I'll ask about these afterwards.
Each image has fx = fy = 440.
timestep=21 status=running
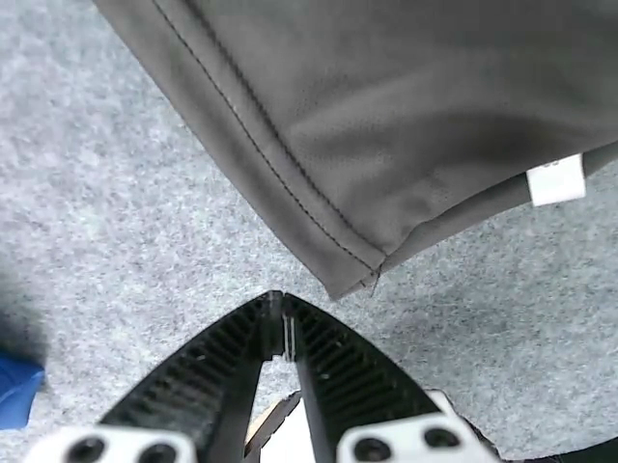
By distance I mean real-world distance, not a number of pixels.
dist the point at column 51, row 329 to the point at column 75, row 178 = 6.9 cm
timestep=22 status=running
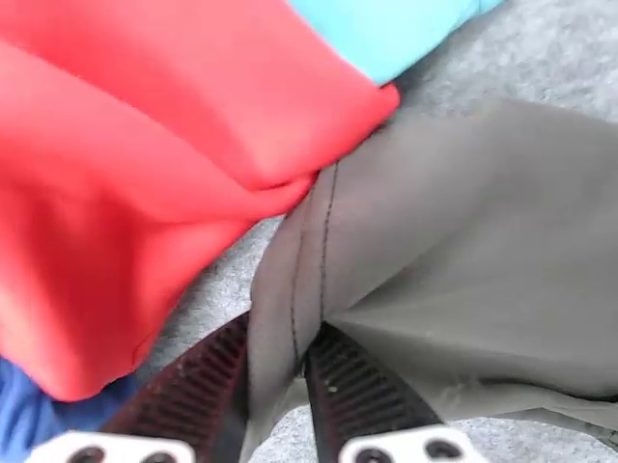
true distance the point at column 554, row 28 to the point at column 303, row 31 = 8.5 cm
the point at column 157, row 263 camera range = 15.3 cm
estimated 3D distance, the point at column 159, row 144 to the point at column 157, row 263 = 4.8 cm
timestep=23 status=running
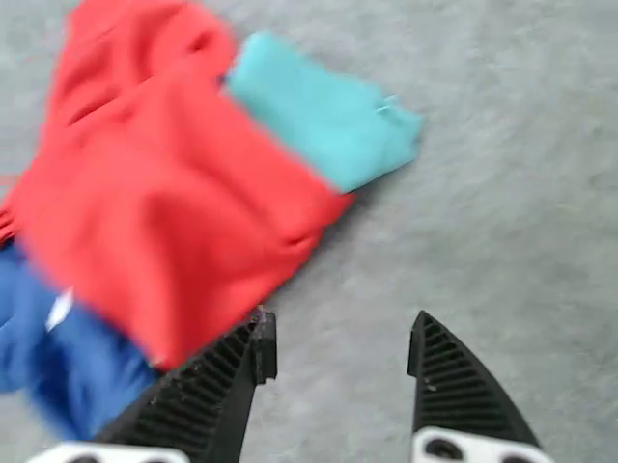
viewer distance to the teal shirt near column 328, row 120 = 23.4 cm
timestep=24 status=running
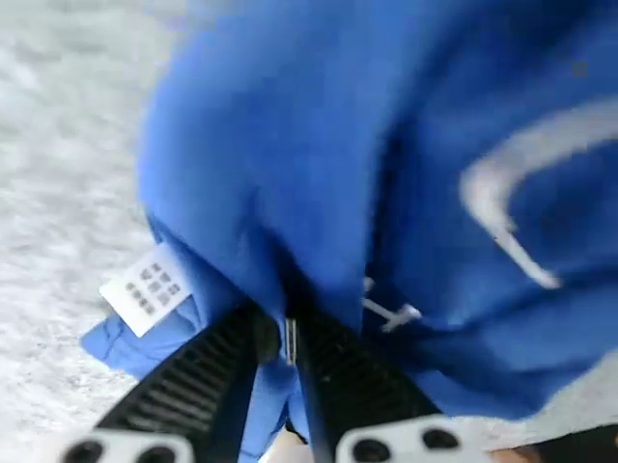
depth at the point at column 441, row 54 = 7.5 cm
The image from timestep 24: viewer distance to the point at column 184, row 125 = 8.3 cm
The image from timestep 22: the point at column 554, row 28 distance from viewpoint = 13.9 cm
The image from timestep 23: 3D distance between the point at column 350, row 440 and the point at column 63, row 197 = 21.6 cm
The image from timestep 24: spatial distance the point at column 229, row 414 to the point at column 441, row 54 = 8.1 cm
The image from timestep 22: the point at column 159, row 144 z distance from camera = 12.4 cm
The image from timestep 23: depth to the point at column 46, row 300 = 23.1 cm
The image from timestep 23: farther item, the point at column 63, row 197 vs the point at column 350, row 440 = The point at column 350, row 440
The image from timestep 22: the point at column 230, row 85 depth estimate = 11.8 cm
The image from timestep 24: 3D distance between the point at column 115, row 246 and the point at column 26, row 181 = 2.5 cm
